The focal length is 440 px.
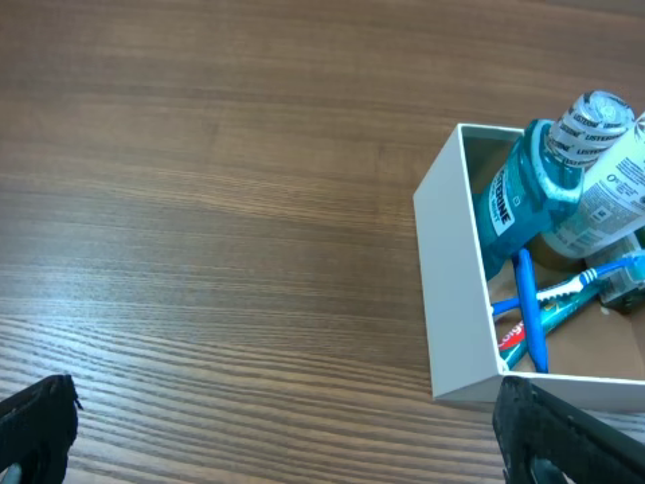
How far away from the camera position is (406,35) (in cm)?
53.2

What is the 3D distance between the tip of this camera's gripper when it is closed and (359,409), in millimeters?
252

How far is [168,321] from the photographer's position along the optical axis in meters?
0.33

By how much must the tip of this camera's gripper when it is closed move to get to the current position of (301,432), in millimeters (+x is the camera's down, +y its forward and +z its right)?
(103, 219, -7)

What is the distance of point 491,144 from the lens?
13.79 inches

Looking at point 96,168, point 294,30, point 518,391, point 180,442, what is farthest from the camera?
point 294,30

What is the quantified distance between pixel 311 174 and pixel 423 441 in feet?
0.81

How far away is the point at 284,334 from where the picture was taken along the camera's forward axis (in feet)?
1.13

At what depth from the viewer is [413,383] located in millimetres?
342

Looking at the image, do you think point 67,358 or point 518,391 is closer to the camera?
point 518,391

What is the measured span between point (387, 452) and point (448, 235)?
6.43 inches

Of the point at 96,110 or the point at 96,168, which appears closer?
the point at 96,168

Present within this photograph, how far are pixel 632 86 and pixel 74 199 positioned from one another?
2.062 feet

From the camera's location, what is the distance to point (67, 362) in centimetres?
30.9

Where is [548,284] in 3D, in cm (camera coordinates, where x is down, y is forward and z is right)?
(3.7, 39.9, 19.9)

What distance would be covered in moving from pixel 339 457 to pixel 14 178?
36.3 centimetres

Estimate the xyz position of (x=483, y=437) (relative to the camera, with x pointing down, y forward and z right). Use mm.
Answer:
(146, 332, 119)

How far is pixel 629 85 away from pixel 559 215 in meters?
0.38

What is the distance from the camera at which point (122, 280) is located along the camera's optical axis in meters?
0.34

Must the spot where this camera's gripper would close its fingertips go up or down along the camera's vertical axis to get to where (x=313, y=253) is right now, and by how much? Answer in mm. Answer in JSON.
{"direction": "up", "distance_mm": 24}

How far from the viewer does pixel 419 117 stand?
47.2cm

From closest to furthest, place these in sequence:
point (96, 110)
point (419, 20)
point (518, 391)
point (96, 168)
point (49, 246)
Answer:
point (518, 391), point (49, 246), point (96, 168), point (96, 110), point (419, 20)

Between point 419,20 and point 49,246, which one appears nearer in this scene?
point 49,246

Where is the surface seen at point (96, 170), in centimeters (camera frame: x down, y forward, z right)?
(-6.6, 38.6, -20.9)

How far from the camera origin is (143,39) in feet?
1.54

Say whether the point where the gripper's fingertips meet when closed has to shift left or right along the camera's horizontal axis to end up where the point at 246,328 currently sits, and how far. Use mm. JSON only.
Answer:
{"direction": "left", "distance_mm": 52}

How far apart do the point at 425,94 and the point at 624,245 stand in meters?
0.24
